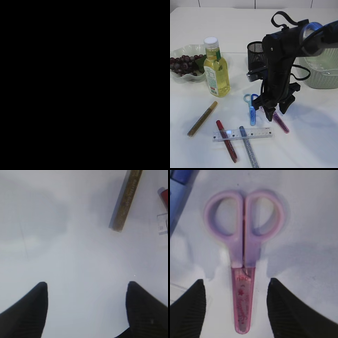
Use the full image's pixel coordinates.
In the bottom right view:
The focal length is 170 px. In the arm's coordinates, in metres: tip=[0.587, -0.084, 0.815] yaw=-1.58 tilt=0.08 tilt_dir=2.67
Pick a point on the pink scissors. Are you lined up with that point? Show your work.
Pink scissors: pixel (244, 257)
Where the gripper would land: (236, 274)
Error right in the picture ≈ 0.006 m
Error up in the picture ≈ 0.013 m
Picture right, in the arm's axes = (cos(yaw), sin(yaw)) = (cos(-1.58), sin(-1.58)) = (-0.009, -1.000)
Picture up, in the arm's axes = (-sin(yaw), cos(yaw)) = (1.000, -0.009)
Move = error right · picture right + error up · picture up = 0.006 · (-0.009, -1.000) + 0.013 · (1.000, -0.009) = (0.013, -0.006) m
Goal = tip + move = (0.587, -0.084) + (0.013, -0.006) = (0.600, -0.090) m
Distance to move = √(0.013² + (-0.006)²) = 0.014 m
Lined up (within 0.02 m)? 0.014 < 0.02, so yes
